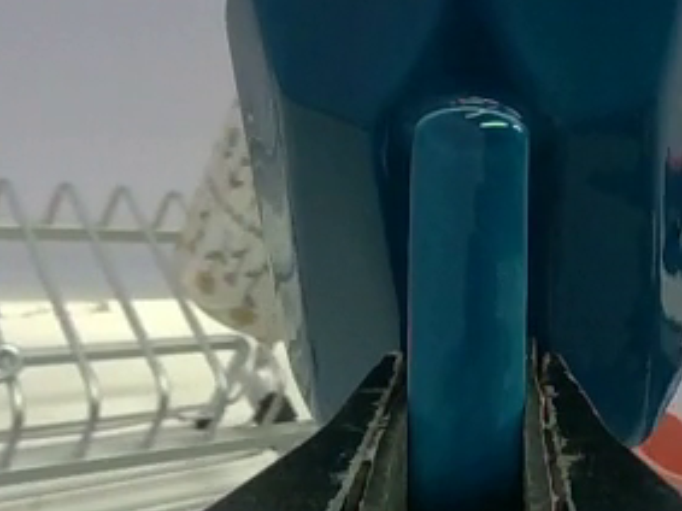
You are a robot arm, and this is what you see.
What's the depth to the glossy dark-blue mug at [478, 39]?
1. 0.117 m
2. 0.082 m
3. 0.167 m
1
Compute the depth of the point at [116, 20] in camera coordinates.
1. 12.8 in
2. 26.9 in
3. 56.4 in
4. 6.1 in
2
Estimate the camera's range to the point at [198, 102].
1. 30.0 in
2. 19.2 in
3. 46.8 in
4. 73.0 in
1
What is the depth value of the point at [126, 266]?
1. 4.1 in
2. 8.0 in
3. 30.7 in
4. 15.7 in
3
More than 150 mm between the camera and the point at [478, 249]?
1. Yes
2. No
2
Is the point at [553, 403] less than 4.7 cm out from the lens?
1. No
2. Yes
1
